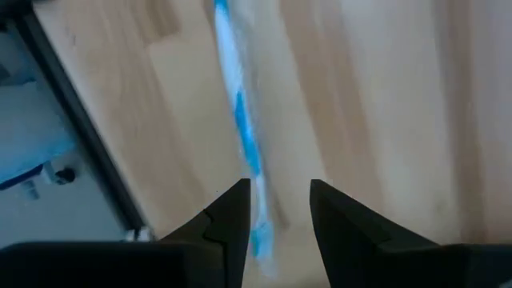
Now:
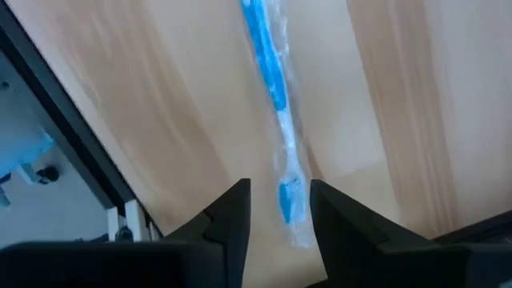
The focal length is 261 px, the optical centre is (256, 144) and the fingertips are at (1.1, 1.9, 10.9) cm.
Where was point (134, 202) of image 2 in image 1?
[147, 229]
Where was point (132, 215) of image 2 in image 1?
[144, 237]
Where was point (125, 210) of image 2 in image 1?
[139, 234]
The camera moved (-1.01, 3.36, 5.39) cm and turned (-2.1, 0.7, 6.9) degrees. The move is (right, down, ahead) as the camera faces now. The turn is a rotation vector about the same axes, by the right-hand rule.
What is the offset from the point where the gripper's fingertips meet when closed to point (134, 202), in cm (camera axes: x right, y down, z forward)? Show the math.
In image 1: (147, 229)
Lens distortion: small
Corrected for the turn = (147, 229) rotated by (2.1, -0.7, -6.9) degrees = (155, 231)
Shift in y = 231 - 202 = 29 px
Pixels from centre = 231 - 144 = 87 px
Depth = (focal length * move down - pixels from centre * move ahead) / shift = (261 * 3.36 - 87 * 5.39) / 29 = (876.96 - 468.93) / 29 = 408.03 / 29 = 14.1 cm
Right of the camera = (x - centre x) * depth / focal length = (134 - 256) * 14.1 / 261 = -6.6 cm
Down from the camera = (y - centre y) * depth / focal length = (202 - 144) * 14.1 / 261 = 3.1 cm
Offset = (right, down, depth) - fingertips = (-6.6, 3.1, 14.1) - (1.1, 1.9, 10.9) = (-7.7, 1.2, 3.2) cm
If I closed now, would that point be between the fingertips? no
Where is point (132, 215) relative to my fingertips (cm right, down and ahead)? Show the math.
In image 1: (144, 237)
Lens distortion: small
Corrected for the turn = (144, 237) rotated by (2.1, -0.7, -6.9) degrees = (153, 240)
Shift in y = 240 - 215 = 25 px
Pixels from centre = 240 - 144 = 96 px
Depth = (focal length * move down - pixels from centre * move ahead) / shift = (261 * 3.36 - 96 * 5.39) / 25 = (876.96 - 517.44) / 25 = 359.52 / 25 = 14.4 cm
Right of the camera = (x - centre x) * depth / focal length = (132 - 256) * 14.4 / 261 = -6.8 cm
Down from the camera = (y - centre y) * depth / focal length = (215 - 144) * 14.4 / 261 = 3.9 cm
Offset = (right, down, depth) - fingertips = (-6.8, 3.9, 14.4) - (1.1, 1.9, 10.9) = (-7.9, 2.0, 3.5) cm
If I closed now, would that point be between the fingertips? no
